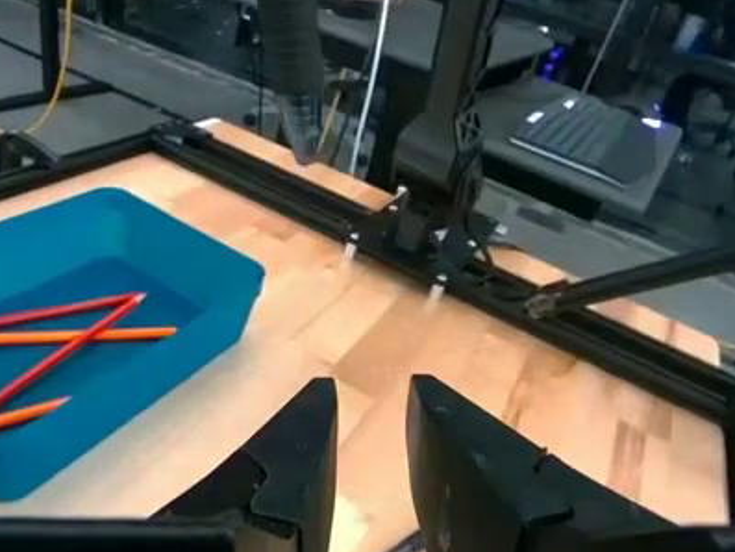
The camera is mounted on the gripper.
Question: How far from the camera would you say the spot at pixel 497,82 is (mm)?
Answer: 1163

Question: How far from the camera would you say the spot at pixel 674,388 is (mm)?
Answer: 604

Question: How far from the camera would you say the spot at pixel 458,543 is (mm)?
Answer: 81

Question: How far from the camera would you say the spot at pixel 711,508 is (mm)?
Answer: 499

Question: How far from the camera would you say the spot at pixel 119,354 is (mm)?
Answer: 450

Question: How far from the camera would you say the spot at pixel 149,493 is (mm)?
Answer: 362

